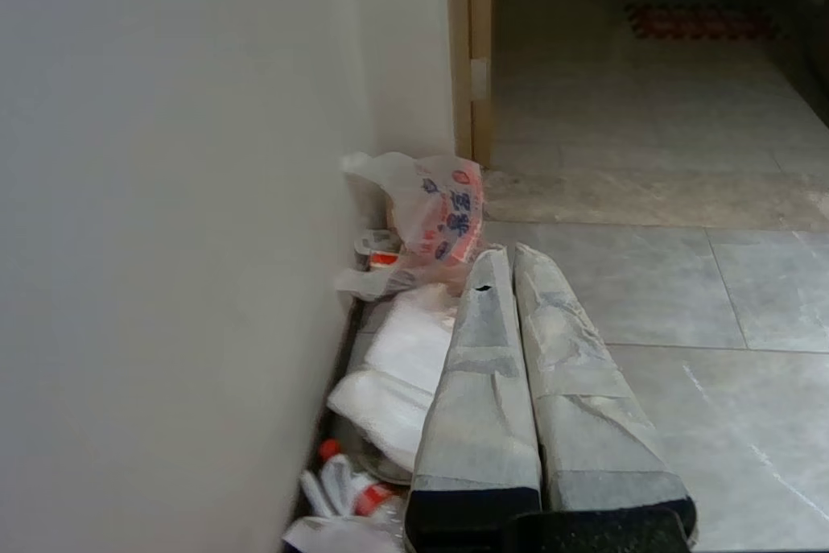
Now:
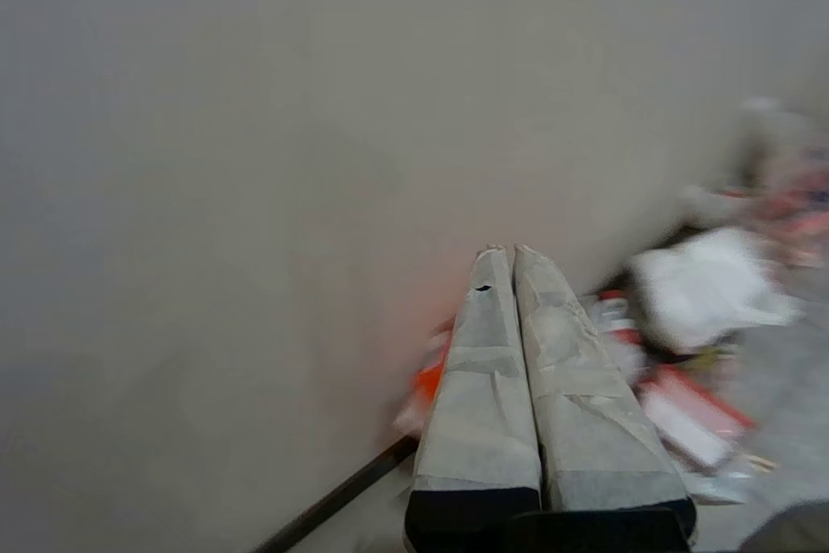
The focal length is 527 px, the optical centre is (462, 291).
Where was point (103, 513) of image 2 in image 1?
out of view
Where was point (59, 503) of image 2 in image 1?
out of view
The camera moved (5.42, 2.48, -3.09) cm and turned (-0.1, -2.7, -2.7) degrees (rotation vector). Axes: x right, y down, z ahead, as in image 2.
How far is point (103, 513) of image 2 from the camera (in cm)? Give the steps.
In image 1: out of view, so can't triangulate
Depth by eye: about 49.0 cm
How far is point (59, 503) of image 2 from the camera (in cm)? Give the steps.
In image 1: out of view, so can't triangulate
Depth by eye: about 44.4 cm
